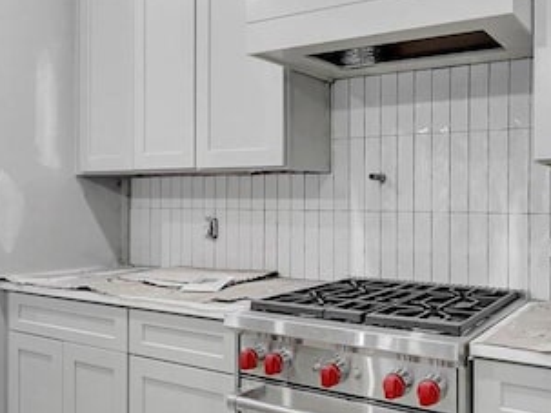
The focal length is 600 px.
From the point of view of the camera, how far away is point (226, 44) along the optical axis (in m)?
2.48

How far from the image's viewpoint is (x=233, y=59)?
8.04 feet

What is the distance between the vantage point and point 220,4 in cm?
248

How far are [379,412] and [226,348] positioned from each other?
582 mm

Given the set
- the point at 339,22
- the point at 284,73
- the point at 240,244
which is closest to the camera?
the point at 339,22

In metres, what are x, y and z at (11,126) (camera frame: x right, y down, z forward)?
(-1.12, -0.35, 2.87)

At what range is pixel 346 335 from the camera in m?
1.69

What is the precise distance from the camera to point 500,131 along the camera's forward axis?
79.9 inches

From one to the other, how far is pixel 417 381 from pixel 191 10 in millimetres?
1776

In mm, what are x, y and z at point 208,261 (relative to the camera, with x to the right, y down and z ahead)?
(-301, 257, 2949)

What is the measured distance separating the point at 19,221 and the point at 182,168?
0.79 meters

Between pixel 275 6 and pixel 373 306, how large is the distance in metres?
1.04

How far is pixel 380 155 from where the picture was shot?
92.4 inches

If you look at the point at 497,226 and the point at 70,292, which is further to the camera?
the point at 70,292

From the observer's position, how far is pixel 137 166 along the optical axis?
2820 mm

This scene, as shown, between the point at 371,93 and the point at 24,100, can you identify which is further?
the point at 24,100

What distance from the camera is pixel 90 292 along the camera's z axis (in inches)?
97.0

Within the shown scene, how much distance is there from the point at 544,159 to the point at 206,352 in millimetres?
1257

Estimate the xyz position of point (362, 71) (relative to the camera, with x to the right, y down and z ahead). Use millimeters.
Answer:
(345, -525, 2324)

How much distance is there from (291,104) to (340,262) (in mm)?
670

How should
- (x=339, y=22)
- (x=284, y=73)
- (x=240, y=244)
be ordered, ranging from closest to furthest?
(x=339, y=22) < (x=284, y=73) < (x=240, y=244)

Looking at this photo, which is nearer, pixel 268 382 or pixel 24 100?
pixel 268 382
